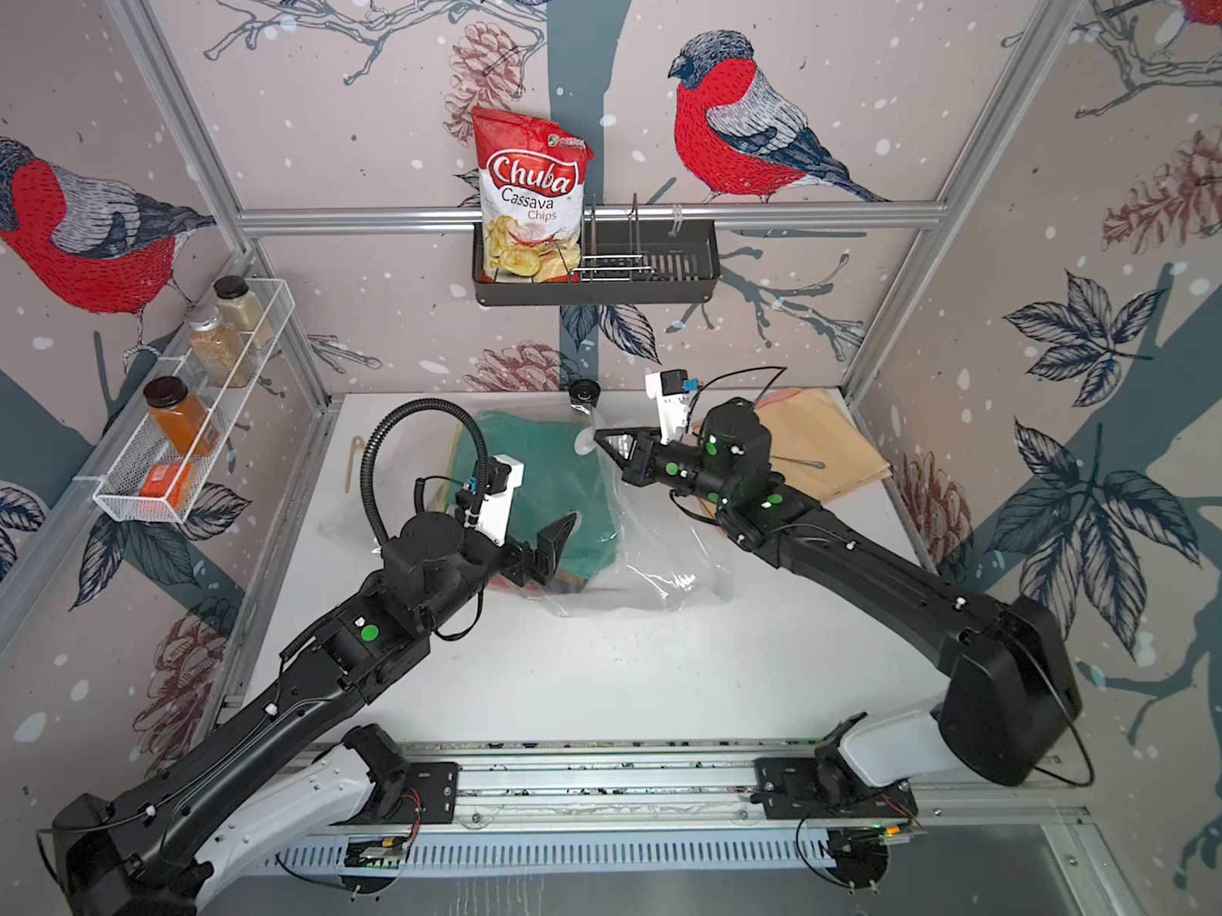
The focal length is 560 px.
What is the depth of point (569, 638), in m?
0.889
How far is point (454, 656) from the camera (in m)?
0.869
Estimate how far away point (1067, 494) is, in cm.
74.9
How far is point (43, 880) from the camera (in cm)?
44.0
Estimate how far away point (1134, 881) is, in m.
0.681
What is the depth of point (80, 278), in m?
0.679
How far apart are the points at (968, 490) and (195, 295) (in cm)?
130.9
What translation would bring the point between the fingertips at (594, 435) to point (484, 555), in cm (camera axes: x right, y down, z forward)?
-12.7, 13.0, -16.8
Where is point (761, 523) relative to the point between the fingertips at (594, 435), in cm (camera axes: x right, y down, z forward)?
16.7, 9.5, -16.9
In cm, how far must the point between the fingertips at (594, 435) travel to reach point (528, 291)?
30.5
